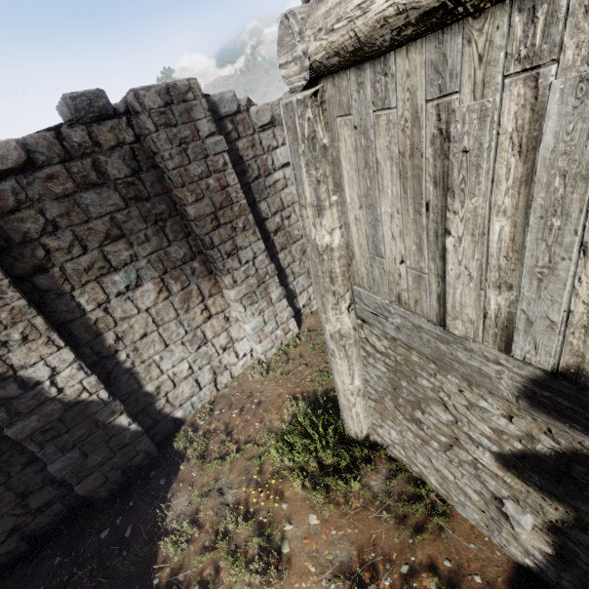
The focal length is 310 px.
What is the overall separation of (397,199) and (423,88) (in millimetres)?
786

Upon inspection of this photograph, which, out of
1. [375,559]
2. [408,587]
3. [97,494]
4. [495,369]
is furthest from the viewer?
[97,494]

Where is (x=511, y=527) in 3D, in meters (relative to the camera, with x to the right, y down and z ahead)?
(2.05, 2.20, 2.98)

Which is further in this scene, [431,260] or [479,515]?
[479,515]

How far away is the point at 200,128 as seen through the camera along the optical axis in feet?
19.5

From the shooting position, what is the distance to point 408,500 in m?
4.27

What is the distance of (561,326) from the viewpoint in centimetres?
180

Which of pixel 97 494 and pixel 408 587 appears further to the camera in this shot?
pixel 97 494

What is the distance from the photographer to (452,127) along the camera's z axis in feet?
5.93

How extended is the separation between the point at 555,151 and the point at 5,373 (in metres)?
6.70

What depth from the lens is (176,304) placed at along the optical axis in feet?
21.8

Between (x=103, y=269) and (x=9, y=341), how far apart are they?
171 cm

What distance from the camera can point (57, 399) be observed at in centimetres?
520

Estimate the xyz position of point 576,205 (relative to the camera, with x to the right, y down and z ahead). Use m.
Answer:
(1.37, -0.43, 1.49)

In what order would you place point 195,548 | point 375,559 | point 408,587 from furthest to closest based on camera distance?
1. point 195,548
2. point 375,559
3. point 408,587

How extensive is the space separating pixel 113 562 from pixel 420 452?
16.6ft

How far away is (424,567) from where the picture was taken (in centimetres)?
364

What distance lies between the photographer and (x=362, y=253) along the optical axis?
3236 millimetres

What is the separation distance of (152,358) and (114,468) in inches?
82.6

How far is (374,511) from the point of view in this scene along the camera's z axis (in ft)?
14.1

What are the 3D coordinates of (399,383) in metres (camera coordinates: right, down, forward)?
(1.24, 1.05, 3.70)

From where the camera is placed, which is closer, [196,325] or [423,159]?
[423,159]

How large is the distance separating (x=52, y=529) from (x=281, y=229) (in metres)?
7.65
